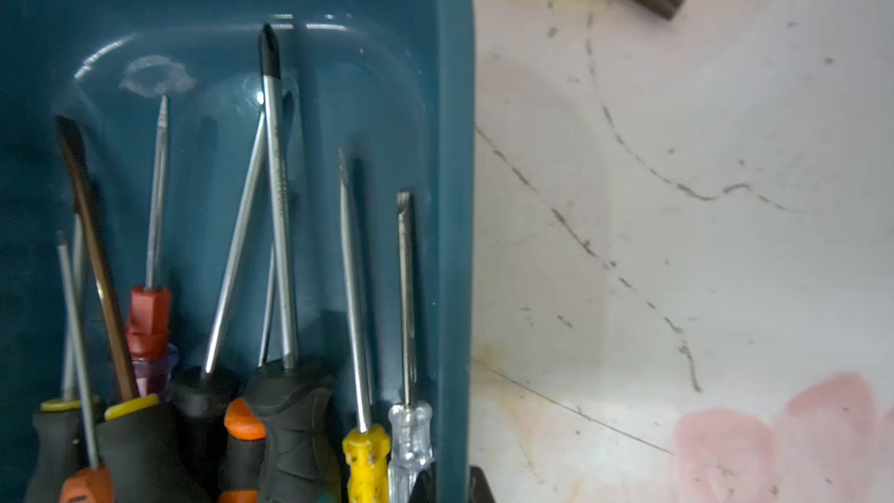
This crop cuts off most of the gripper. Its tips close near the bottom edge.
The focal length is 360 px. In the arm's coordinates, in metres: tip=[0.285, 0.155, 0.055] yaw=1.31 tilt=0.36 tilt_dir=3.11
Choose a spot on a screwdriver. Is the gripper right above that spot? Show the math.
Screwdriver: pixel (368, 444)
Going straight down, the gripper lands at: (448, 490)
Offset right in the image ≈ -0.029 m
Offset up in the image ≈ -0.001 m
Image right, in the arm's axes = (cos(yaw), sin(yaw)) = (cos(1.31), sin(1.31)) = (0.258, 0.966)
Image up, in the arm's axes = (-sin(yaw), cos(yaw)) = (-0.966, 0.258)
Move = offset right · image right + offset up · image up = -0.029 · (0.258, 0.966) + (-0.001) · (-0.966, 0.258) = (-0.007, -0.028) m
Goal = tip + move = (0.285, 0.155) + (-0.007, -0.028) = (0.278, 0.127) m
Distance to move = √((-0.007)² + (-0.028)²) = 0.029 m
Lined up (within 0.02 m)? 0.029 ≥ 0.02, so no
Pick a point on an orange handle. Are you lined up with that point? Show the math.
Orange handle: pixel (86, 497)
Going straight down, the gripper lands at: (448, 490)
Offset right in the image ≈ -0.114 m
Offset up in the image ≈ -0.014 m
Image right, in the arm's axes = (cos(yaw), sin(yaw)) = (cos(1.31), sin(1.31)) = (0.258, 0.966)
Image up, in the arm's axes = (-sin(yaw), cos(yaw)) = (-0.966, 0.258)
Move = offset right · image right + offset up · image up = -0.114 · (0.258, 0.966) + (-0.014) · (-0.966, 0.258) = (-0.016, -0.114) m
Goal = tip + move = (0.285, 0.155) + (-0.016, -0.114) = (0.269, 0.041) m
Distance to move = √((-0.016)² + (-0.114)²) = 0.115 m
Lined up (within 0.02 m)? 0.115 ≥ 0.02, so no
